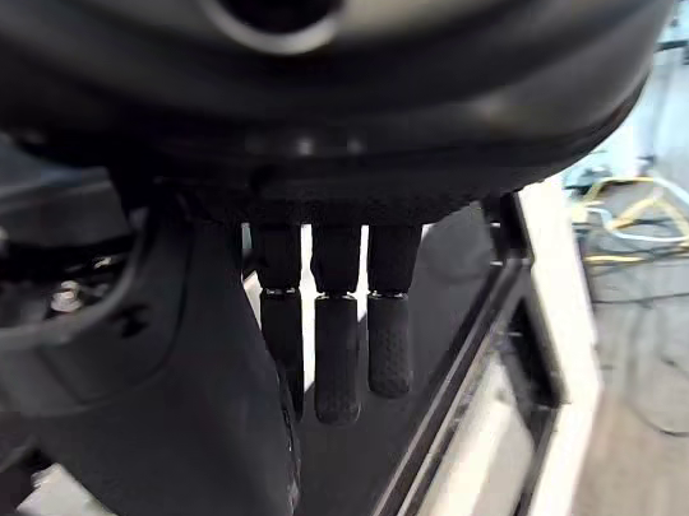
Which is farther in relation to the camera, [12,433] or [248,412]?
[12,433]

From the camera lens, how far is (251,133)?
1.98 inches

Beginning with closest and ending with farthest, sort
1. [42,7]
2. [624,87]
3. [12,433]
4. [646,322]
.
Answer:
[42,7] < [624,87] < [12,433] < [646,322]

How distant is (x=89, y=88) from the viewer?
4.3 centimetres

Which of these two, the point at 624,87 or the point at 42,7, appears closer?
the point at 42,7

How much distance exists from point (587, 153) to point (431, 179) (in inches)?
1.13

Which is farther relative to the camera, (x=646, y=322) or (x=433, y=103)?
(x=646, y=322)

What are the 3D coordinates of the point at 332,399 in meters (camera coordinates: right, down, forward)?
(-0.004, 0.047, 0.126)

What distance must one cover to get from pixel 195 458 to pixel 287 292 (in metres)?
0.07

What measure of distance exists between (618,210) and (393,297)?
3.409 feet

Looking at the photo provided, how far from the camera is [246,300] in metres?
0.08

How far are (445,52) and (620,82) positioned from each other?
0.096 feet

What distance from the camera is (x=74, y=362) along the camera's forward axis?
4.5 centimetres

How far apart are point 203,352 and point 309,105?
4.0cm

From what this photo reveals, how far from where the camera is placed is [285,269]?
0.436 feet

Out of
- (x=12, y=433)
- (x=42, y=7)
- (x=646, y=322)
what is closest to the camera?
(x=42, y=7)

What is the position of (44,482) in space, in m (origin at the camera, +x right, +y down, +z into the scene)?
(-0.102, 0.076, 0.125)

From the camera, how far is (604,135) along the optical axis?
0.07m

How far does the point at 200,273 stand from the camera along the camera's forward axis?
0.195 ft

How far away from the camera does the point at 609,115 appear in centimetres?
6.2

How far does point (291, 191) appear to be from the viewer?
2.38 inches

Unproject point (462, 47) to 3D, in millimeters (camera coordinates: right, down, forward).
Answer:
(14, -25, 46)

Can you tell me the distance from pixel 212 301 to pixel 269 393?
3.0 centimetres
